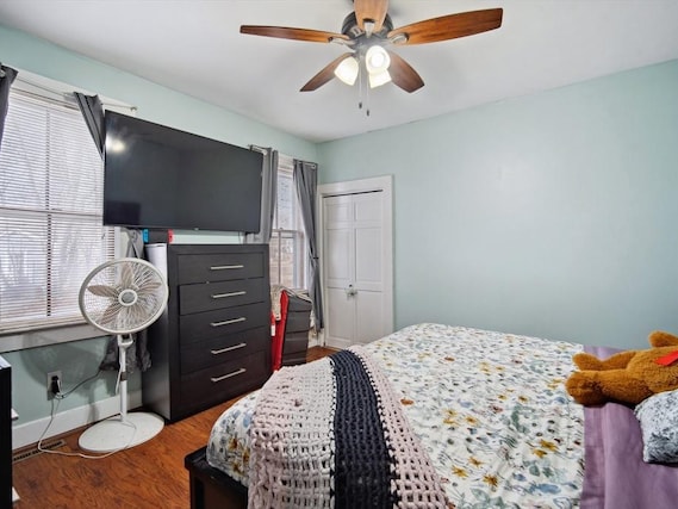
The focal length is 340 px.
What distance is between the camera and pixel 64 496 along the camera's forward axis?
1.66 meters

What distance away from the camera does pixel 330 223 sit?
4.07m

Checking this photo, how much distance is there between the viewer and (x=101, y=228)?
241 centimetres

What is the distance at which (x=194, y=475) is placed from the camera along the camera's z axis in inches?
48.5

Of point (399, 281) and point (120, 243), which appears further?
point (399, 281)

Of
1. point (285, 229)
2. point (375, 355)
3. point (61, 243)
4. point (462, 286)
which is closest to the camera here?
point (375, 355)

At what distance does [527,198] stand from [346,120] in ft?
6.03

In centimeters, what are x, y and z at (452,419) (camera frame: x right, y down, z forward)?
(38, 55, 114)

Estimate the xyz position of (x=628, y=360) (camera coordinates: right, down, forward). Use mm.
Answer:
(1252, 458, 1465)

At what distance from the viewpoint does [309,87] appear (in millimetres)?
2205

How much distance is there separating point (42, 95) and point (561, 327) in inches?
156

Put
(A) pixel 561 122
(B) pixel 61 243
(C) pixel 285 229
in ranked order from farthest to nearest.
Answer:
1. (C) pixel 285 229
2. (A) pixel 561 122
3. (B) pixel 61 243

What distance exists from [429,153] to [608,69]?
1429 mm

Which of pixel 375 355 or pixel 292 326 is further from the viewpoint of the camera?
pixel 292 326

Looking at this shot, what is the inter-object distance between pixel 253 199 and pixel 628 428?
298cm

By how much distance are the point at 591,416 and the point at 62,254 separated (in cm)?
291

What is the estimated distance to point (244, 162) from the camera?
3.17 metres

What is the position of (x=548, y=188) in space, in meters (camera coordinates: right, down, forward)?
(1.69, -0.53, 2.74)

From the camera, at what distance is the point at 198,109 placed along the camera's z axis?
116 inches

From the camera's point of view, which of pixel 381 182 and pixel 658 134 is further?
pixel 381 182

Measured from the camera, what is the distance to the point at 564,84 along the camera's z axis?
264cm

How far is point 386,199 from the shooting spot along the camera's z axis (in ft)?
11.8

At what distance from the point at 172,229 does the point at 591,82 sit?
339 centimetres
